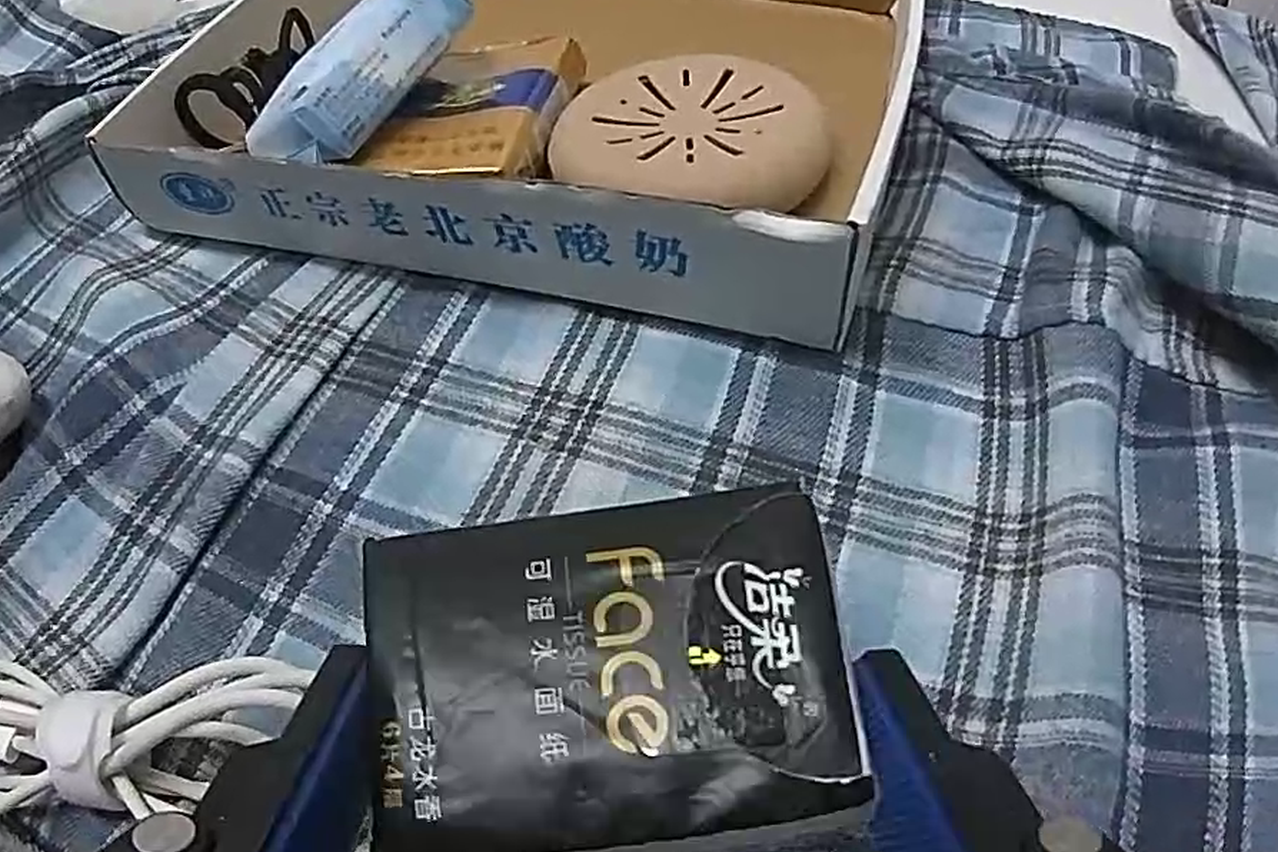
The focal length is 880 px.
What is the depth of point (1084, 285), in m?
0.197
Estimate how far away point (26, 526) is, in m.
0.195
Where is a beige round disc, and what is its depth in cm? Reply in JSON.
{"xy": [699, 129], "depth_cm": 23.9}
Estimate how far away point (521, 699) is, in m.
0.106
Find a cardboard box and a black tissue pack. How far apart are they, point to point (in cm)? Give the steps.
Cardboard box: at (826, 0), depth ≈ 30.2 cm
Black tissue pack: at (612, 684), depth ≈ 10.6 cm
Gap in the image plane ≈ 21.5 cm
Depth gap = 30.2 - 10.6 = 19.6 cm
Distance = sqrt(gap in the image plane^2 + depth gap^2) = sqrt(21.5^2 + 19.6^2) = 29.1 cm
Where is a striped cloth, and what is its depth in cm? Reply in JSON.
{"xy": [1168, 452], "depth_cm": 17.3}
